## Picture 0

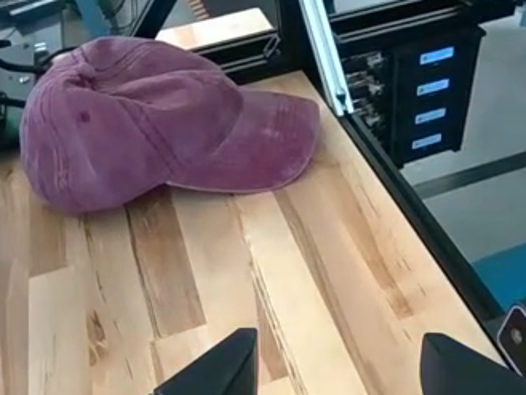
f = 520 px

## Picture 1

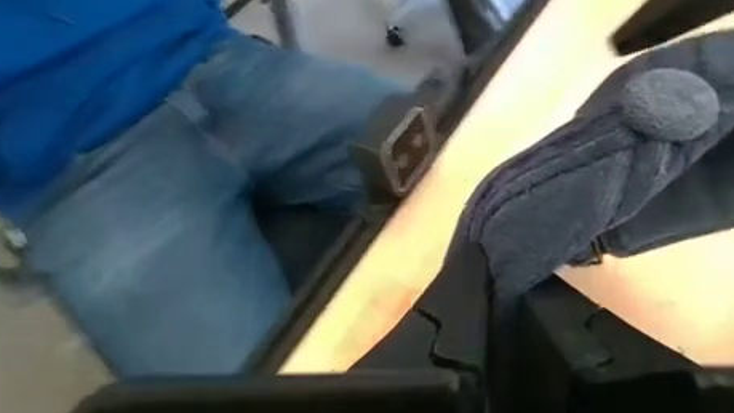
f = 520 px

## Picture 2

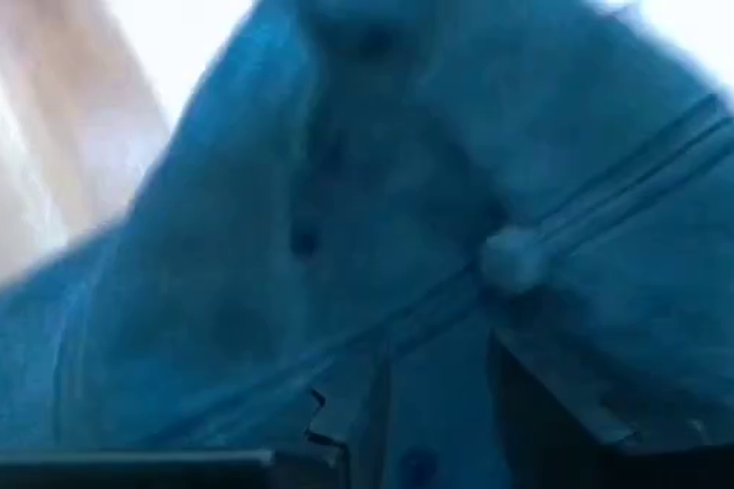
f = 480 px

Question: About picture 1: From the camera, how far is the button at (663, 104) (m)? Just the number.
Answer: 0.10

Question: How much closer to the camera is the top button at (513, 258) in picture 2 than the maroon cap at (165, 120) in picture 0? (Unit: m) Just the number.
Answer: 0.33

